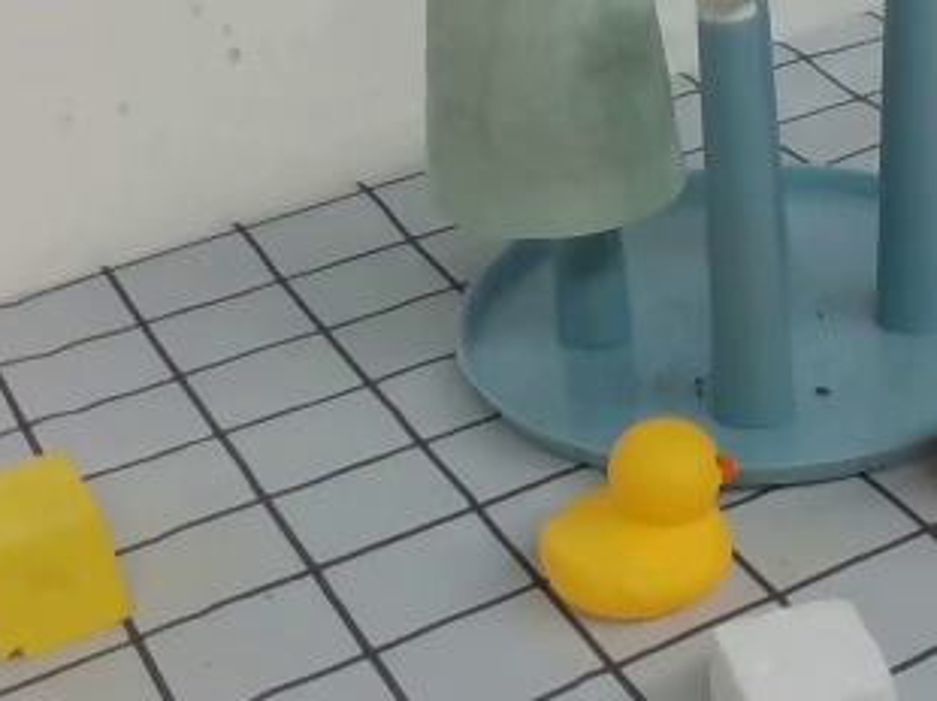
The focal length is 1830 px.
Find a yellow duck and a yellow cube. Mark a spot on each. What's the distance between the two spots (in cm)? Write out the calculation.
Yellow duck: at (639, 551), depth ≈ 47.5 cm
Yellow cube: at (25, 530), depth ≈ 47.6 cm
Gap across the image ≈ 15.8 cm
Depth gap = 47.6 − 47.5 = 0.1 cm
Straight-line distance = √(gap across the image² + depth gap²) = √(15.8² + 0.1²) = 15.8 cm
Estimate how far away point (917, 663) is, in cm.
46.3
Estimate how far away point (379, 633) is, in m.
0.491
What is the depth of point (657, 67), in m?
0.555
